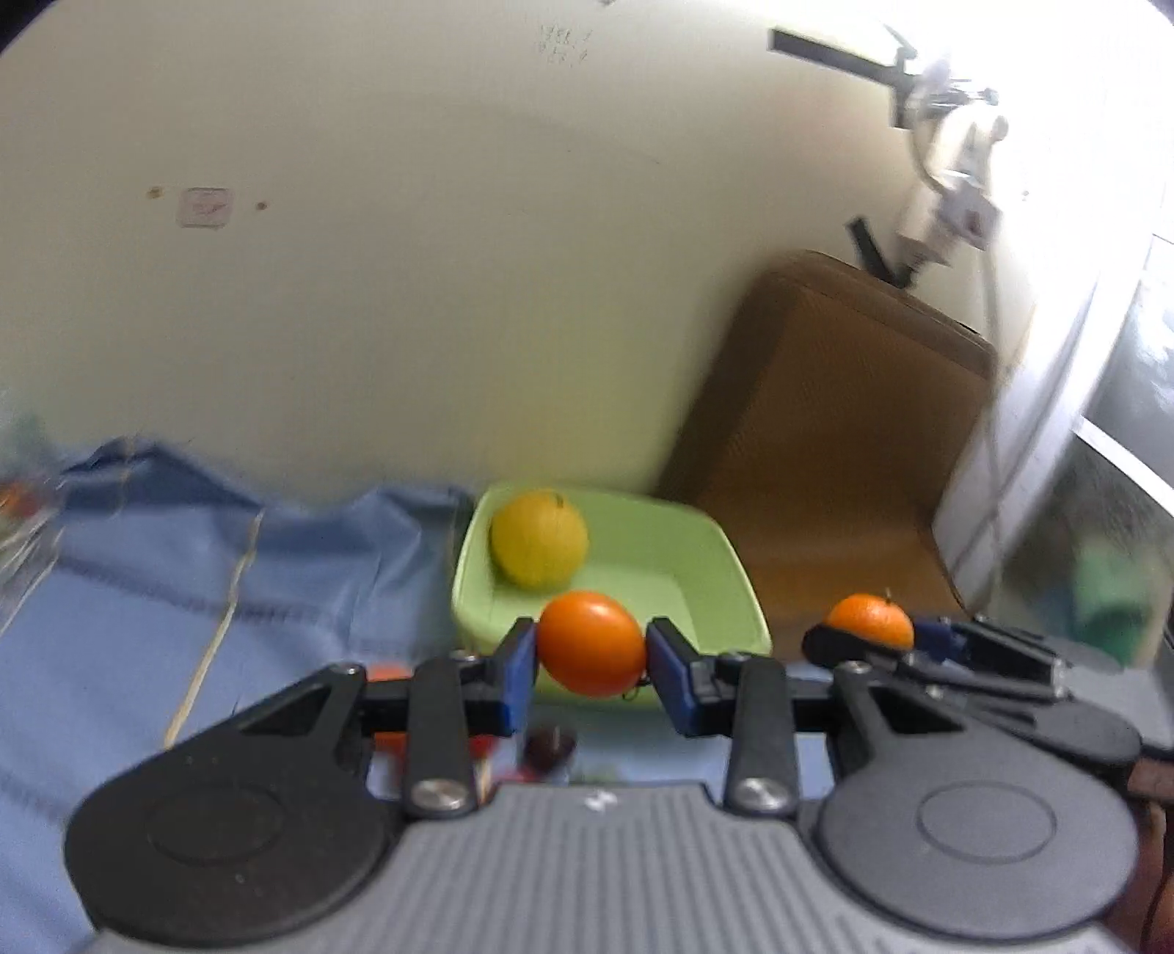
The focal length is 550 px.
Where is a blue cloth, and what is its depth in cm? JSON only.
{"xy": [146, 602], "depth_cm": 23.6}
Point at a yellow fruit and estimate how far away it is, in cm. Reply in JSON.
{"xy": [538, 538], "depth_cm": 33.7}
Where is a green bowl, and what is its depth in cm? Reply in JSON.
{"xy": [690, 580], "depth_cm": 39.5}
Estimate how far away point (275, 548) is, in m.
0.30
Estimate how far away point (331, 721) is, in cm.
7.3
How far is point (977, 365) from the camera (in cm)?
43.1
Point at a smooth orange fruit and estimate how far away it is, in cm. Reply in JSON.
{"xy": [592, 643], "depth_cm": 14.0}
